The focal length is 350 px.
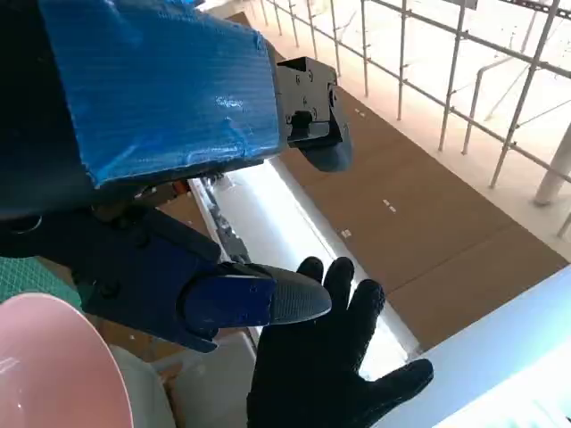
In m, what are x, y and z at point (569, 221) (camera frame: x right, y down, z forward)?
(1.794, 0.034, 2.179)

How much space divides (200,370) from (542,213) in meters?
2.35

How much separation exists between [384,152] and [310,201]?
0.67m

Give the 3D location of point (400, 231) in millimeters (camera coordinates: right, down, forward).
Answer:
(707, 93, 2138)

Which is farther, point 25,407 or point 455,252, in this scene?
point 455,252

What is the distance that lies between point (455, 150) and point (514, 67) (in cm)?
68.1

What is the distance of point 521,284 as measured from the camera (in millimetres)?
1769

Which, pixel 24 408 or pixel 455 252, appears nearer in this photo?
pixel 24 408

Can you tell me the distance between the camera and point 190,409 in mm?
1312

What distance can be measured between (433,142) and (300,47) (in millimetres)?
2172

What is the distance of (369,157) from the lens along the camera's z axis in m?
2.59

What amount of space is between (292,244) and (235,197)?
2.250 feet

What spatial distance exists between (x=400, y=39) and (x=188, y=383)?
3241 mm

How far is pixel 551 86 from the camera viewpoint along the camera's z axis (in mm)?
2316

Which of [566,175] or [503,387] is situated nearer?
[503,387]

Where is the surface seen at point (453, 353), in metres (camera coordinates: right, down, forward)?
(0.604, 0.491, 1.239)

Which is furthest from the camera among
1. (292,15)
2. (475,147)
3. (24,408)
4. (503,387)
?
(292,15)

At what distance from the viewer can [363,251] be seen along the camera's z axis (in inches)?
83.51

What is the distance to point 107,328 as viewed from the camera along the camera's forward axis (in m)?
1.82

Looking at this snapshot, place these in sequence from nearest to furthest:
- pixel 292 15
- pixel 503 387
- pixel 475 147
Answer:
pixel 503 387 < pixel 475 147 < pixel 292 15

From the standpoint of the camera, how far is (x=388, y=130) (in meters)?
2.73

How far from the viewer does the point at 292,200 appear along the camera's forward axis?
2.68 metres

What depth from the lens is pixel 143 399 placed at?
1.15m
